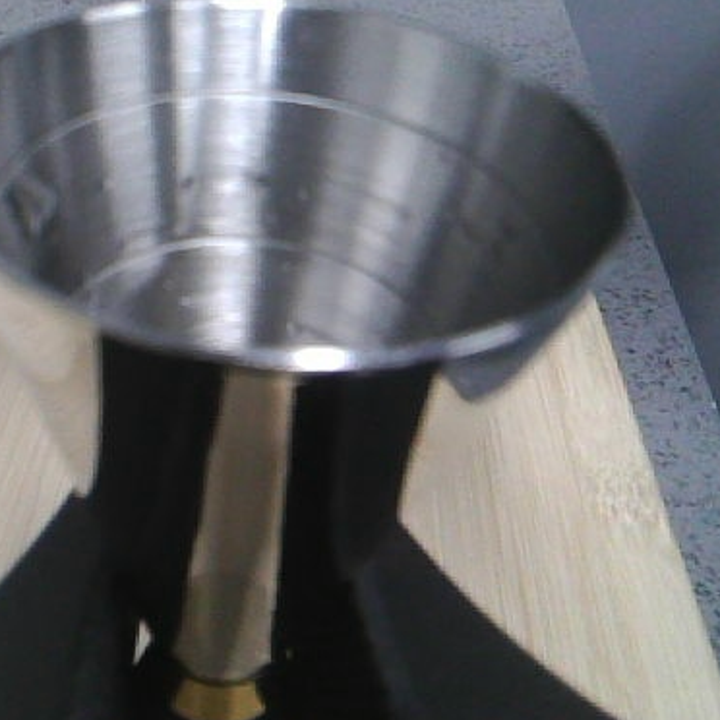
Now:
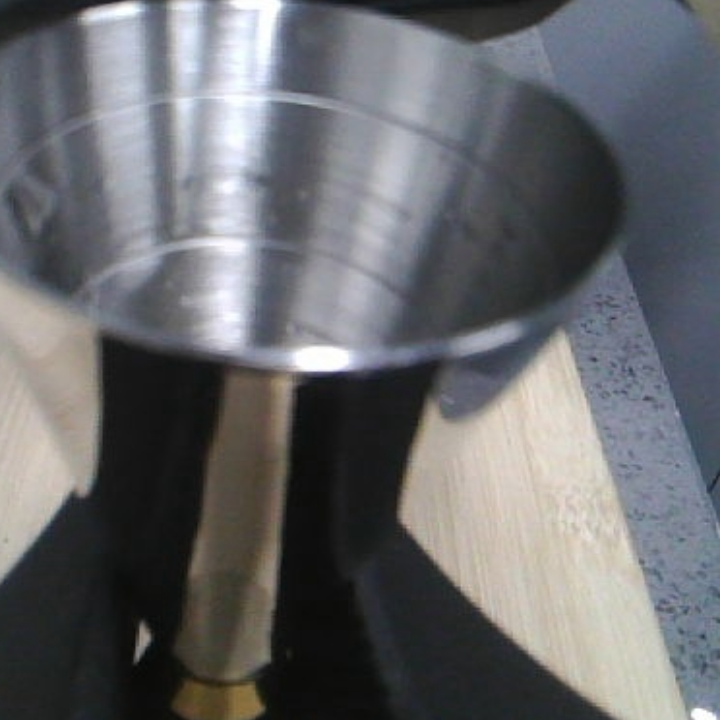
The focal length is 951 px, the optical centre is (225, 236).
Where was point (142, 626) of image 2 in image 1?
on the gripper
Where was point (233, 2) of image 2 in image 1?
moved
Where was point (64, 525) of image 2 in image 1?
on the gripper
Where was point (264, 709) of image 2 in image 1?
on the gripper
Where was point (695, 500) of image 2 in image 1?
out of view
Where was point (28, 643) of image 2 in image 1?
on the gripper
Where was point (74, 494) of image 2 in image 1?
on the gripper
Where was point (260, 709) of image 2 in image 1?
on the gripper
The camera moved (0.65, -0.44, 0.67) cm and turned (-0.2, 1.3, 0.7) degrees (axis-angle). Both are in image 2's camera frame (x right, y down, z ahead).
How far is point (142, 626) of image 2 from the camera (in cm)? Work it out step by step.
Same point in image 1: it moves with the camera, so can't triangulate
Depth by eye ≈ 7.6 cm
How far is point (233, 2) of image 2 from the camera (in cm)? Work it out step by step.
Same point in image 1: it moved, so can't triangulate
Depth by eye ≈ 8.8 cm
